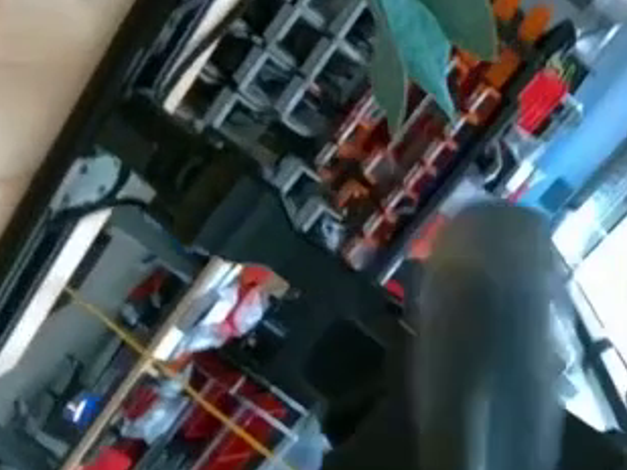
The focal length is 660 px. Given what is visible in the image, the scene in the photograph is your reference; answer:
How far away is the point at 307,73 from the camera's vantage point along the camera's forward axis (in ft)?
6.640

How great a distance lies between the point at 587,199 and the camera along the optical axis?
4.344 m

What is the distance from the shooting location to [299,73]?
2.039 metres

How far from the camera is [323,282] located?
0.543 metres

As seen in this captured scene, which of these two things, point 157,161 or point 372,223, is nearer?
point 157,161

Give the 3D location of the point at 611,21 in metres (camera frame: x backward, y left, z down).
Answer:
(-4.167, -1.944, -1.396)

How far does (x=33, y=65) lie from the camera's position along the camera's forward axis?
1.430ft

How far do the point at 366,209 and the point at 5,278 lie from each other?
63.72 inches

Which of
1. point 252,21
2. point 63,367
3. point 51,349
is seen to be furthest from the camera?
point 63,367

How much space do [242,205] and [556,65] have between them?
1.996 metres

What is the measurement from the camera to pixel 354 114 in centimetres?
209.0

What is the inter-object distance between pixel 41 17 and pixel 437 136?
1738 mm

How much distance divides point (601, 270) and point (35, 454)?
320.7 centimetres

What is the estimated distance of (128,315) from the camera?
460.0cm

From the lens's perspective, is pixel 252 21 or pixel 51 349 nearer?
pixel 252 21

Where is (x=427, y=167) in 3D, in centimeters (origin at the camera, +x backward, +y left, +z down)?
(-206.1, -36.2, -21.2)

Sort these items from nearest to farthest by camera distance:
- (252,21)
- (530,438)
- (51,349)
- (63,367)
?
(530,438)
(252,21)
(51,349)
(63,367)

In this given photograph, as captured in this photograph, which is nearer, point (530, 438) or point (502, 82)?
point (530, 438)

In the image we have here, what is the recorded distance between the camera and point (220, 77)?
6.890 ft

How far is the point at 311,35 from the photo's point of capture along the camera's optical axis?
2.031 metres

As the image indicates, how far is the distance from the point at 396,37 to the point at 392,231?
1811 mm

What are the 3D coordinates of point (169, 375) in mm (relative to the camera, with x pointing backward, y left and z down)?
(-2490, 527, 527)

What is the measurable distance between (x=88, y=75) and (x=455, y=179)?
166.9 cm
